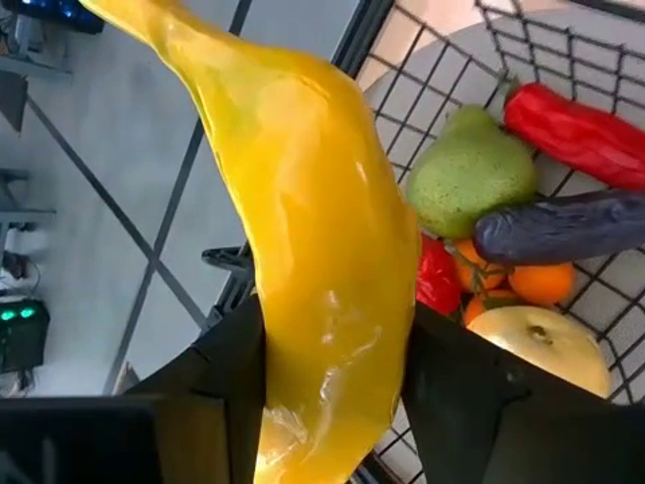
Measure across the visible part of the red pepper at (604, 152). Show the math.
Actual size ≈ 3.7 cm
Opposite edges: (593, 177), (620, 118)
Size in the image = √((620 − 593)² + (177 − 118)²) = 65 px
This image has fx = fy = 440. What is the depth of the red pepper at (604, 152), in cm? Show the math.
Depth = focal length × actual size / size in the image = 440 × 3.7 / 65 = 25.0 cm
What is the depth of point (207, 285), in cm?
197.3
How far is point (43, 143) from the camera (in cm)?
322.0
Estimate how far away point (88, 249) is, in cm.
281.6
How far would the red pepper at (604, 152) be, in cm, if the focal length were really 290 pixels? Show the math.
Depth = focal length × actual size / size in the image = 290 × 3.7 / 65 = 16.5 cm
